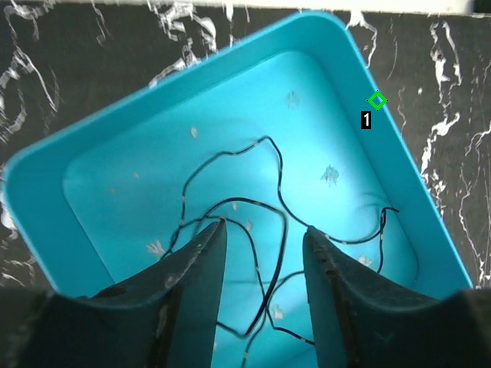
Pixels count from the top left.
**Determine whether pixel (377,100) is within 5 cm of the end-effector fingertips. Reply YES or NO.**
NO

